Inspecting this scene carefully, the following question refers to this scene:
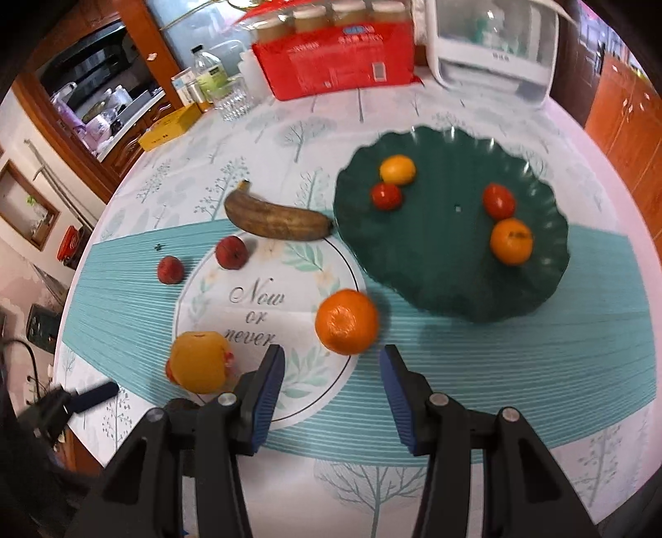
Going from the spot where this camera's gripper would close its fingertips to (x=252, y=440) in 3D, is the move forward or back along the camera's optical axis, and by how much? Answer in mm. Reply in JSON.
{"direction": "back", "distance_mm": 64}

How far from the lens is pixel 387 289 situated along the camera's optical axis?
8.11 inches

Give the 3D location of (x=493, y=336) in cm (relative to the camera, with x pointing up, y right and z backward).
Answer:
(-4.1, 13.0, -17.0)

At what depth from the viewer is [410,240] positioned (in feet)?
0.70

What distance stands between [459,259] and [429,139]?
6.31 inches

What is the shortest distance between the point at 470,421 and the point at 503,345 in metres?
0.14

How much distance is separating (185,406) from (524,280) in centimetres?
29.1

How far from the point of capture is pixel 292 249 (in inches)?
9.49

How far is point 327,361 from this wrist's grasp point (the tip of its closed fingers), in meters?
0.07

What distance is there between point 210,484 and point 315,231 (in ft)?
0.67

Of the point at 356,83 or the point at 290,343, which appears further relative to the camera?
the point at 356,83

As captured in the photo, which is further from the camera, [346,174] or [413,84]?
[413,84]

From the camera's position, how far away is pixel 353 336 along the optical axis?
6.47 inches

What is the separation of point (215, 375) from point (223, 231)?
0.17m

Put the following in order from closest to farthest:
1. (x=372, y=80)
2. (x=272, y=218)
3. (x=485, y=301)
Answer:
(x=485, y=301)
(x=272, y=218)
(x=372, y=80)

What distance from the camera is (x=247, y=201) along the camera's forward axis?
23.9 centimetres

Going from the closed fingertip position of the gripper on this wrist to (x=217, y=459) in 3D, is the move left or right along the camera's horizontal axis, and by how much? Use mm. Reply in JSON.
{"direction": "left", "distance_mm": 31}

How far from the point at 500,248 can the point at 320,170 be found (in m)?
0.22

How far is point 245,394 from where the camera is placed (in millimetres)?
81

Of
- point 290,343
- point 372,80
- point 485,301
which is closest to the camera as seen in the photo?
point 485,301

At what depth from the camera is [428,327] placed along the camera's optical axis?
18.6 cm

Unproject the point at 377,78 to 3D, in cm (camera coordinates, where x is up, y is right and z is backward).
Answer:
(38.8, 8.6, -35.2)

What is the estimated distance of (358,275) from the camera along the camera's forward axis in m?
0.22

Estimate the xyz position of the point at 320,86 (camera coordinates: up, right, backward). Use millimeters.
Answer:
(379, -22, -374)

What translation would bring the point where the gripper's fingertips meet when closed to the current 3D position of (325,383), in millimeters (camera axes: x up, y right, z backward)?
(-39, -6, -55)

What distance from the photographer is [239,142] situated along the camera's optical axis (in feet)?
1.19

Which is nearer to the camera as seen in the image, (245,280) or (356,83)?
(245,280)
